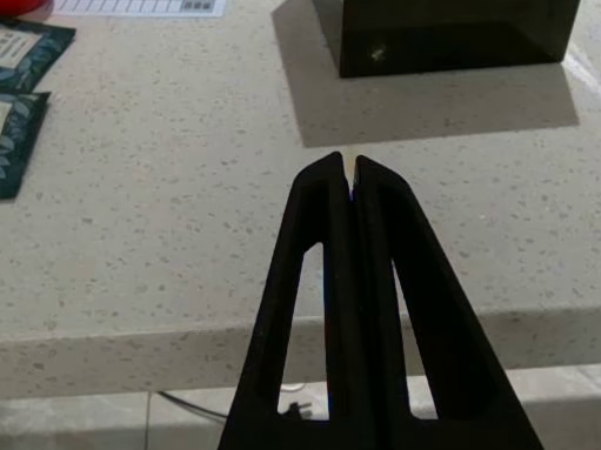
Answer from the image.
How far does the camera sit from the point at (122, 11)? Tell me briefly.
Around 49.5 centimetres.
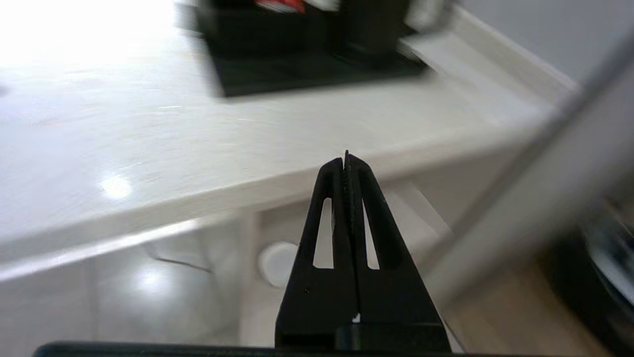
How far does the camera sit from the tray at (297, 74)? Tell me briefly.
Around 41.3 centimetres.
